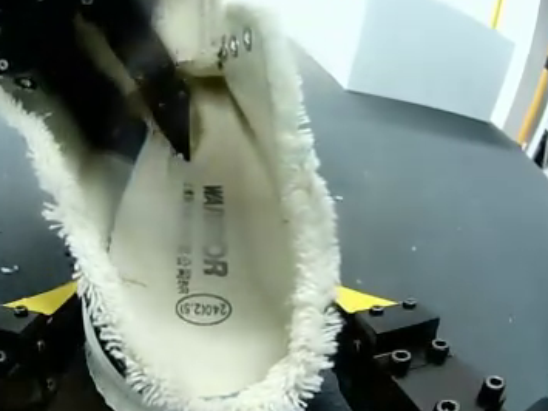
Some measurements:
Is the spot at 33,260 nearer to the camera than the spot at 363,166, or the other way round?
spot at 33,260
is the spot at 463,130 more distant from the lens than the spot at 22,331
yes
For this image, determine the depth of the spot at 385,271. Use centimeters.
16.2
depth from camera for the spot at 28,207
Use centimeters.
13.2
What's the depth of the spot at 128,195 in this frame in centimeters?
13.0
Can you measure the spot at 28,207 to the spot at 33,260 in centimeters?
3.6
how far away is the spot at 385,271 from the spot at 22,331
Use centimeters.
15.7
